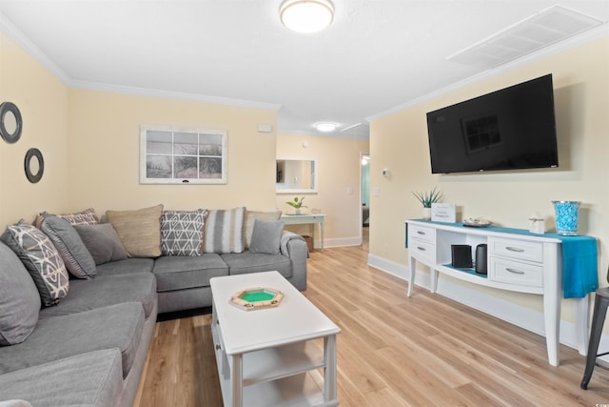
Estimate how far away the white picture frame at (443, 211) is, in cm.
302.9
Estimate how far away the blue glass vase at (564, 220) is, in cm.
211.7
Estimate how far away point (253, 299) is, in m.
1.797
